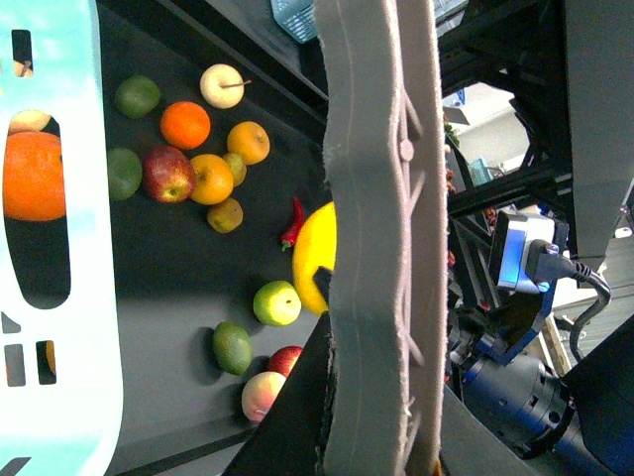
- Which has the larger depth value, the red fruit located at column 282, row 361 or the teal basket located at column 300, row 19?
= teal basket
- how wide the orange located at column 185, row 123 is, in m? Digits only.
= 0.077
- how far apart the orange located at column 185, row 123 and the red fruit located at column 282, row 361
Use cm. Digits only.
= 41.3
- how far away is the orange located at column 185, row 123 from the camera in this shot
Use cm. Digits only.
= 62.2
